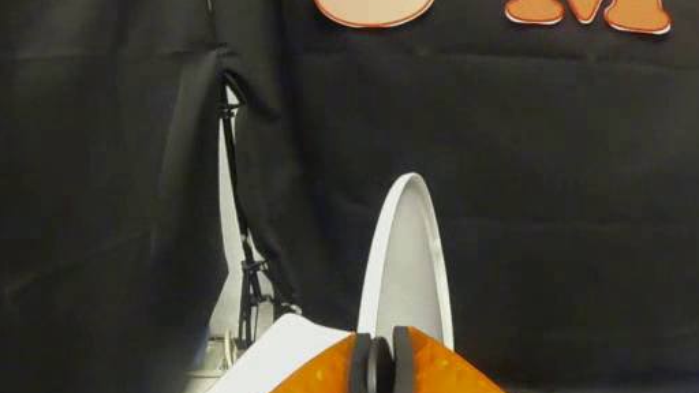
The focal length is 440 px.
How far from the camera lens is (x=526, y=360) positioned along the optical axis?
121.2 centimetres

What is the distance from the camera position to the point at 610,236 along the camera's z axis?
947 mm

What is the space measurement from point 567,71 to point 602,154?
0.235 metres

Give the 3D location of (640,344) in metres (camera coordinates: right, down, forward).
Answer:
(0.861, 0.552, 1.046)

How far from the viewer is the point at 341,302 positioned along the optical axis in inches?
55.71

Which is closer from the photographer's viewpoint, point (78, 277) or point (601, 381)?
point (78, 277)

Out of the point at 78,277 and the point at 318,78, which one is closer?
the point at 78,277

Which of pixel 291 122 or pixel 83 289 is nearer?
pixel 83 289

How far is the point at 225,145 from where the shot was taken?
49.39 inches

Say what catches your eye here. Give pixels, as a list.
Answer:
- white toilet lid (407,264)

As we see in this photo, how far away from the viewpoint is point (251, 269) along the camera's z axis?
1538mm

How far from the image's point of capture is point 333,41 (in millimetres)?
1001

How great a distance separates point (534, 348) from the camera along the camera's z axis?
1.173 meters

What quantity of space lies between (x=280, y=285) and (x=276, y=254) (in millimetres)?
197

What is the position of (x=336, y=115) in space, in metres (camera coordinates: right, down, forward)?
(-0.033, -0.229, 1.075)

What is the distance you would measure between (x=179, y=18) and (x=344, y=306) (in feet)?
3.614

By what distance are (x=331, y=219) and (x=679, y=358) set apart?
1.245m

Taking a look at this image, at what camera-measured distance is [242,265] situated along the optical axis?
1523mm
